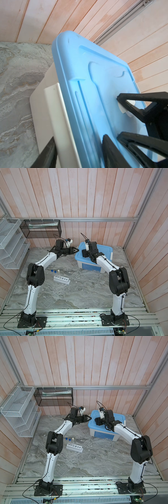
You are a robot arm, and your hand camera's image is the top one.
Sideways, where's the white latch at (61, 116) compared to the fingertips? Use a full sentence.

Measured left/right from the fingertips, the white latch at (61, 116) sits 16 mm left.

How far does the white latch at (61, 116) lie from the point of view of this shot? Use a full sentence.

Measured from the camera, the white latch at (61, 116) is 86 mm away.

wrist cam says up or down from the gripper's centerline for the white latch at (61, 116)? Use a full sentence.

From the wrist cam's viewpoint, getting the tool on the white latch at (61, 116) means going up.

